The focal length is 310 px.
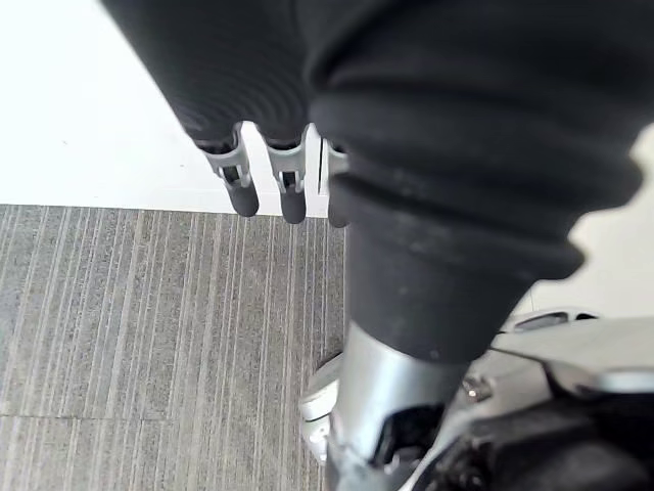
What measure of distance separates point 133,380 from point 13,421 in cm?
19.6

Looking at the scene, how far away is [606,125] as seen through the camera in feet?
0.173

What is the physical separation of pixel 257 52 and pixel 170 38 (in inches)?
0.73

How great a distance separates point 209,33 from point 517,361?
0.138m

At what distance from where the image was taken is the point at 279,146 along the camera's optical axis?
133mm

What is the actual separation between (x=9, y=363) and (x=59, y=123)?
0.424 m

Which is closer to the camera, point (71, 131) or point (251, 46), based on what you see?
point (251, 46)

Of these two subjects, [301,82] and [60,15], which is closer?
[301,82]

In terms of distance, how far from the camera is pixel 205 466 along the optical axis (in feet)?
1.681

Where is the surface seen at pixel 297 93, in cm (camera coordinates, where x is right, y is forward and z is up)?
(-1.1, 8.8, 4.5)

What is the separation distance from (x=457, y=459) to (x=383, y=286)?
0.248 feet

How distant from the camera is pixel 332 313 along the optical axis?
1.963 ft

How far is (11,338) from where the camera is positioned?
1.719 ft

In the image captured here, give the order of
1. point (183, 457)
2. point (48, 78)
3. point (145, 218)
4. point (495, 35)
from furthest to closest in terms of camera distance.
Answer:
point (145, 218)
point (183, 457)
point (48, 78)
point (495, 35)

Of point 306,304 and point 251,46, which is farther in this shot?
point 306,304

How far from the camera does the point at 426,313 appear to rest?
59mm

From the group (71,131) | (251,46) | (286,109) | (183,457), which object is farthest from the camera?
(183,457)

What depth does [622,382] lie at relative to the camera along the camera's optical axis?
0.302 feet

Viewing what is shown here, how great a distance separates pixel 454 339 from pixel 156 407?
0.620 metres

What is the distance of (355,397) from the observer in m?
0.080

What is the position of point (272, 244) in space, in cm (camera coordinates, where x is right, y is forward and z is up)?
(-12.8, 61.8, 1.7)

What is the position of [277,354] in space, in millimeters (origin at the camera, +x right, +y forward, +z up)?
(-108, 569, -186)

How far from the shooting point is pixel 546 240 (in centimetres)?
5.5
